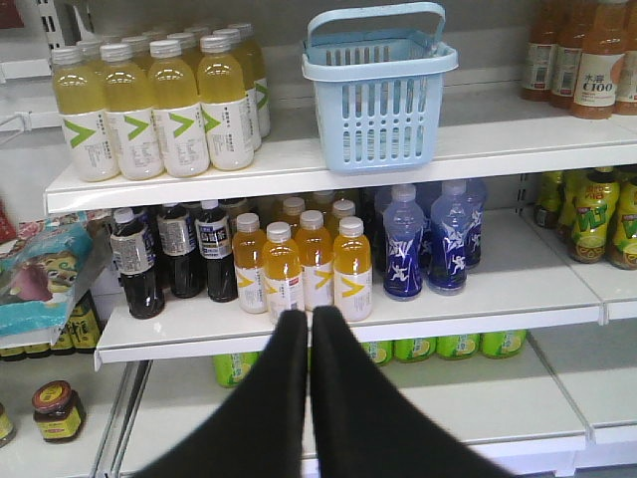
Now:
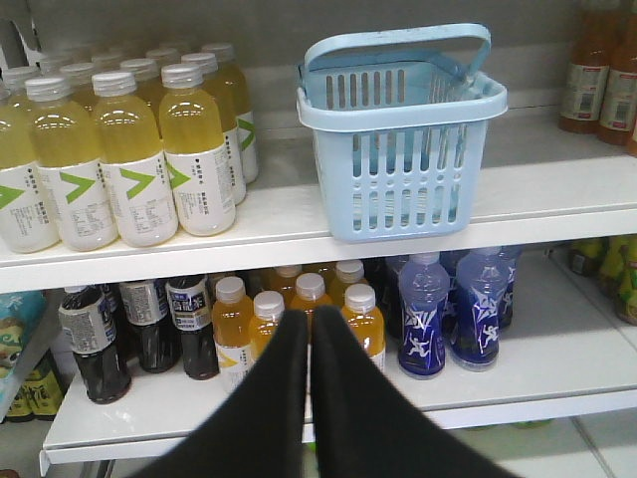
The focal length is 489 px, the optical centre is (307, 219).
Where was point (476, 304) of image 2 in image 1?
[446, 236]
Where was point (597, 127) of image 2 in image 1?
[550, 95]
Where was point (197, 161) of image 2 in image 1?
[226, 109]
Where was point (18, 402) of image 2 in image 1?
[62, 337]
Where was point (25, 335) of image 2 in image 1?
[78, 264]
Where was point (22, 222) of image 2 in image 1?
[92, 156]
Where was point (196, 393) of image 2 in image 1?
[217, 312]
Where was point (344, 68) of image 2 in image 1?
[340, 44]
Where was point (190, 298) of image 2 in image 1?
[215, 230]
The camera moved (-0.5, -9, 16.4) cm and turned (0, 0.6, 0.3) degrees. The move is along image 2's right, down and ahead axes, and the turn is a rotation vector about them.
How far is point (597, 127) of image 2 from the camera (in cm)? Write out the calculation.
In image 1: (550, 95)
Lens distortion: small
With the camera's turn undone = (550, 95) rotated by (0, -0.6, -0.3) degrees = (543, 94)
Shift in x = 543 - 597 = -54 px
Pixels from centre = 543 - 307 = 236 px
Depth = (focal length * move right - pixels from centre * move ahead) / shift = (489 * (-0.5) - 236 * 16.4) / (-54) = (-244.5 - 3870.4) / (-54) = -4114.9 / (-54) = 76.2 cm
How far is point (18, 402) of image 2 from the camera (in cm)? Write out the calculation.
In image 1: (62, 337)
Lens distortion: small
With the camera's turn undone = (62, 337) rotated by (0, -0.6, -0.3) degrees = (56, 339)
Shift in y = 339 - 402 = -63 px
Pixels from centre = 339 - 219 = 120 px
Depth = (focal length * move down - pixels from centre * move ahead) / shift = (489 * (-9) - 120 * 16.4) / (-63) = (-4401 - 1968) / (-63) = -6369 / (-63) = 101.1 cm
